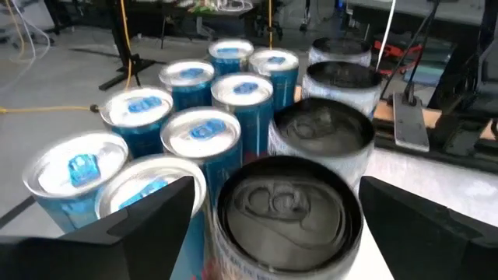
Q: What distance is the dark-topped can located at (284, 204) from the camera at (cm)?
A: Roughly 9.4 cm
